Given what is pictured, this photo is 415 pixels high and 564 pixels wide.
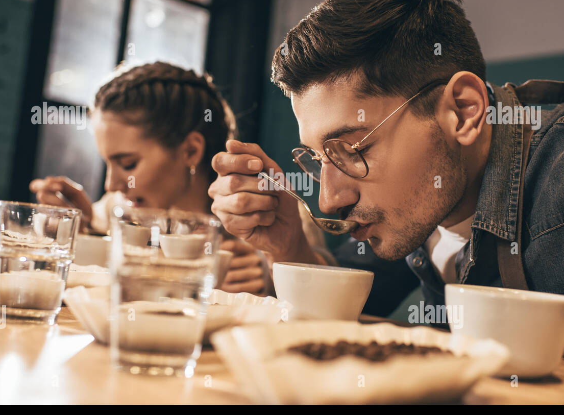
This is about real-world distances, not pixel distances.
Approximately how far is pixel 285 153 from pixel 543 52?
211 cm

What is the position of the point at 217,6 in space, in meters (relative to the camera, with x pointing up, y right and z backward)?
(1.86, -0.60, -4.87)

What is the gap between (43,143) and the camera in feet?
13.2

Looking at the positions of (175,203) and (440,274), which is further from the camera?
(175,203)

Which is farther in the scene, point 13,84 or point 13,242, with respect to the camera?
point 13,84

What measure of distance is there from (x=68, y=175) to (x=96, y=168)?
0.22 meters

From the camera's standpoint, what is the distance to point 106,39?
4.33 metres

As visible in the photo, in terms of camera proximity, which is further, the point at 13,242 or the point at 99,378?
the point at 13,242

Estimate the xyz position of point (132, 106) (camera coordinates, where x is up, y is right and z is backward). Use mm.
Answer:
(412, -608, -2147)

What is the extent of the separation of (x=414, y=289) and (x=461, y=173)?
637 mm

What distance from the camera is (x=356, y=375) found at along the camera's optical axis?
0.34 meters

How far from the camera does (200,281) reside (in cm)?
47

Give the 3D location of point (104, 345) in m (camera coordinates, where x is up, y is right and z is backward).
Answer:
(-0.14, -0.18, -0.54)

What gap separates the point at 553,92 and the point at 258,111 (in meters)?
3.56

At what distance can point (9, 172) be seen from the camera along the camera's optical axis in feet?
12.4

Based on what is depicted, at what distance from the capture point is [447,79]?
120 centimetres

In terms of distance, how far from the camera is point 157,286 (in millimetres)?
461

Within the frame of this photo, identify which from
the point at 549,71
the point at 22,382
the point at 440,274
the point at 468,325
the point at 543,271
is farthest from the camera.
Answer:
the point at 549,71

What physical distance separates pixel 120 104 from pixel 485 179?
1.55 m

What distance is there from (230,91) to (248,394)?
4.35 m

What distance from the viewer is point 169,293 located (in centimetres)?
46

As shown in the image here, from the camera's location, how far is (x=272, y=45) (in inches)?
186

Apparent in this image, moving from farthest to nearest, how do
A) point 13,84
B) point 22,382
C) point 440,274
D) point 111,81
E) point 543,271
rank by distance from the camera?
point 13,84 → point 111,81 → point 440,274 → point 543,271 → point 22,382
